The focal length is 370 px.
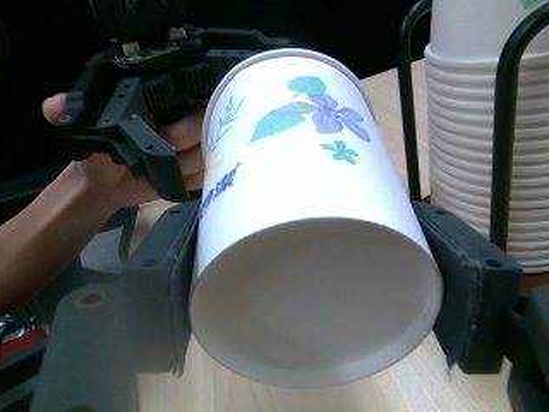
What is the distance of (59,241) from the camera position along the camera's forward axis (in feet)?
0.930

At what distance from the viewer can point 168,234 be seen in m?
0.071

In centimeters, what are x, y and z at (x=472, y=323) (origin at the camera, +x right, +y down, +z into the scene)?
(3.5, 2.1, 6.6)

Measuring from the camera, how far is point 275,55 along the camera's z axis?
0.106 m

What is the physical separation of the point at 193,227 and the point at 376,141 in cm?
4.3

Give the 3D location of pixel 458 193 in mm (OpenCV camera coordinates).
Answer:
(84, -6, 170)

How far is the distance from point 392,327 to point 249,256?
0.034m

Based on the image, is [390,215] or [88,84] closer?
[390,215]

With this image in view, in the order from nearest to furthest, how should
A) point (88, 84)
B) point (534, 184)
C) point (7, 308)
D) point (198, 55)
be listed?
point (534, 184) → point (88, 84) → point (198, 55) → point (7, 308)

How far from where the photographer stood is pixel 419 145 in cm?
32.5

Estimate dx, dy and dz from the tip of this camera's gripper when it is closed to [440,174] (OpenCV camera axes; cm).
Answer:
(7.2, -2.2, 6.6)

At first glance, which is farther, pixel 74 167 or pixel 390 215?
pixel 74 167

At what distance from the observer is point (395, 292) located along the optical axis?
0.067 m

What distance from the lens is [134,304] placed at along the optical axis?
6.1 centimetres

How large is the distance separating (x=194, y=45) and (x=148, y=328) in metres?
0.179

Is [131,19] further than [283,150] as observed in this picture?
Yes

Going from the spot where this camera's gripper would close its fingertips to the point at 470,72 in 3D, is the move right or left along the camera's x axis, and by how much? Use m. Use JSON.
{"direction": "right", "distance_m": 0.066}

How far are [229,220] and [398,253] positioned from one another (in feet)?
0.094

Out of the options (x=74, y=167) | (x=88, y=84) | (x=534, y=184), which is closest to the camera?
(x=534, y=184)

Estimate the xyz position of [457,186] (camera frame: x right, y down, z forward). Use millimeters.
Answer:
(83, -9, 169)

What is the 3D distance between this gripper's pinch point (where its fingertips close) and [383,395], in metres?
0.093

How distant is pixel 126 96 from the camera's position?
0.172 metres

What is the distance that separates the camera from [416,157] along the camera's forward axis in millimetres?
203

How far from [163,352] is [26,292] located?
0.312 m

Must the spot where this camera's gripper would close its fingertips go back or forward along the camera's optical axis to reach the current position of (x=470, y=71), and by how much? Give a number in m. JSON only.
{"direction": "forward", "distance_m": 0.026}

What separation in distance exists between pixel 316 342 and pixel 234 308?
2.0 centimetres

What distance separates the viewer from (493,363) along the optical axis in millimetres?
69
